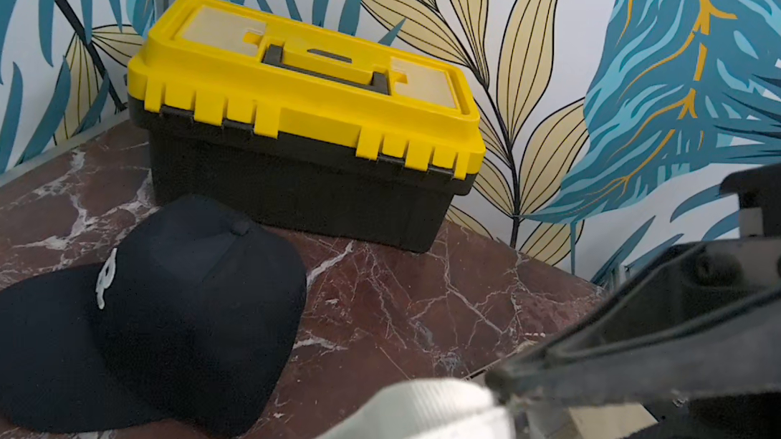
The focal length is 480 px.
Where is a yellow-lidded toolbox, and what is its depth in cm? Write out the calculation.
Position in the image: (314, 126)
Endpoints: (129, 89), (483, 157)
Size in the image = √((483 − 129)² + (157 − 89)²) = 360 px
Real size ≈ 34.9 cm
Distance from the camera = focal length × real size ÷ size in the image = 480 × 34.9 ÷ 360 = 46.5 cm
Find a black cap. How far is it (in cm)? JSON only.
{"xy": [147, 337], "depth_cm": 35.2}
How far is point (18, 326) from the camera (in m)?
0.372
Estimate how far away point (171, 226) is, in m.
0.381
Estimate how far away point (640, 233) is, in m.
0.695
